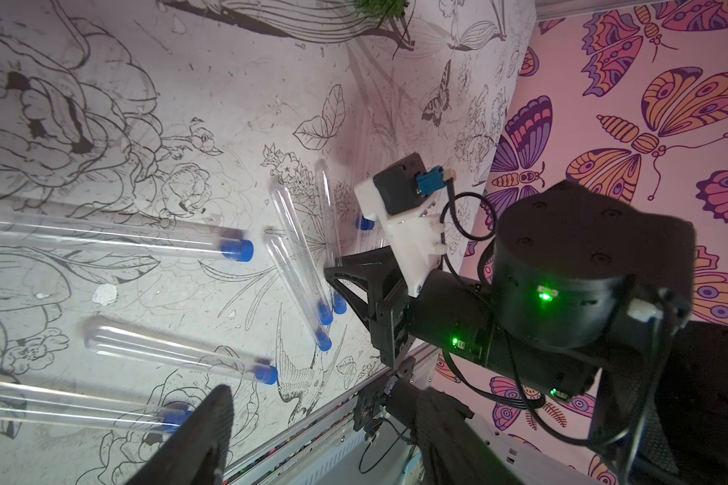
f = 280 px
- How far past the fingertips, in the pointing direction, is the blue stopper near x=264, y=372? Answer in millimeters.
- Approximately 117 mm.
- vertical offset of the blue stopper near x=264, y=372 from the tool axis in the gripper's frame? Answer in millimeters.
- Down: 127 mm.
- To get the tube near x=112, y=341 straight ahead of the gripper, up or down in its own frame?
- Down.
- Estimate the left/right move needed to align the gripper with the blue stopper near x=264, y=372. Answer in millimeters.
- Left: 58 mm.
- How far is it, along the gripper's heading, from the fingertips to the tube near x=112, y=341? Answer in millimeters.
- Approximately 61 mm.
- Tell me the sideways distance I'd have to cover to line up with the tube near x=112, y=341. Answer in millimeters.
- Left: 127 mm.
